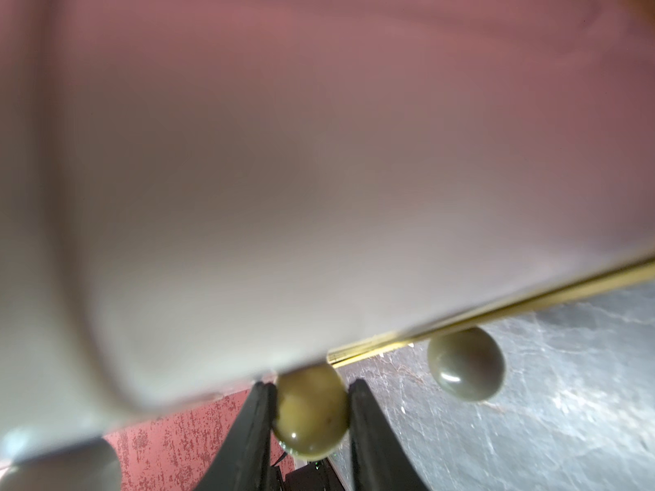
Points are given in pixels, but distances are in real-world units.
distance from the spot at pixel x=632, y=345 to the spot at pixel x=429, y=452 is roughly 16 centimetres
Along the camera's viewing axis, the spot at pixel x=304, y=405 is 8 centimetres out.
The camera sees the spot at pixel x=451, y=353 at a depth of 12 centimetres.
The Euclidean distance from the spot at pixel x=364, y=433 to the spot at pixel x=154, y=447 measures 81 centimetres.
From the camera's viewpoint, the farther of the spot at pixel x=364, y=433 and the spot at pixel x=572, y=469 is the spot at pixel x=572, y=469.
